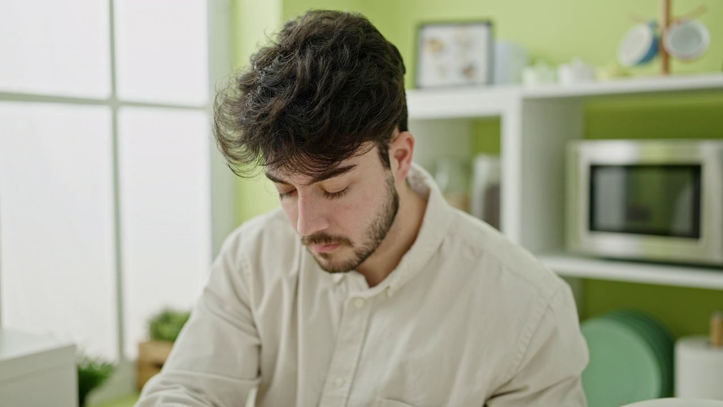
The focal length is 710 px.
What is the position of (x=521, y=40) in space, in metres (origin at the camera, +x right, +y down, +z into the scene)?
(0.53, -0.54, 2.36)

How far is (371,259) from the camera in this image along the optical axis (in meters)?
1.32

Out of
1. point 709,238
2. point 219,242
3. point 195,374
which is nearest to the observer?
point 195,374

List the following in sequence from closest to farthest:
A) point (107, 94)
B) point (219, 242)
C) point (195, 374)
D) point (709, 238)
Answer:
1. point (195, 374)
2. point (709, 238)
3. point (107, 94)
4. point (219, 242)

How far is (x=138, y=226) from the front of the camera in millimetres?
2195

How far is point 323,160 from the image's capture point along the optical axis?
3.39ft

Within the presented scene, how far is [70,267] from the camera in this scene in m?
2.02

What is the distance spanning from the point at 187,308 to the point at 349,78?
5.07 ft

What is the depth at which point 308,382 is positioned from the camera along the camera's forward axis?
1268 millimetres

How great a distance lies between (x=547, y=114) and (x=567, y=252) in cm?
41

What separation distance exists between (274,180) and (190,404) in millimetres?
419

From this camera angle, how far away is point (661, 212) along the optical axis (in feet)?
6.04

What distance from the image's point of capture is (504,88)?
1.99m

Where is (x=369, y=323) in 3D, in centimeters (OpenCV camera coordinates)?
(1, 22, 127)

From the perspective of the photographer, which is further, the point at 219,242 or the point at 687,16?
the point at 219,242

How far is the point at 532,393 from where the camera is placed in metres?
1.17

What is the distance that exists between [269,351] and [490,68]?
124 centimetres

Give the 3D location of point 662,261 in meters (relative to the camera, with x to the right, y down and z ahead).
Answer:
(0.80, 0.15, 1.87)

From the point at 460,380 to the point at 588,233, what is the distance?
92 cm

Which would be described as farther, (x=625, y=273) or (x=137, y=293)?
(x=137, y=293)

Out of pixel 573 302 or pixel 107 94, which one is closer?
pixel 573 302

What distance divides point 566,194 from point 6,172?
1.53 m

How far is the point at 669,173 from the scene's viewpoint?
1.82 m
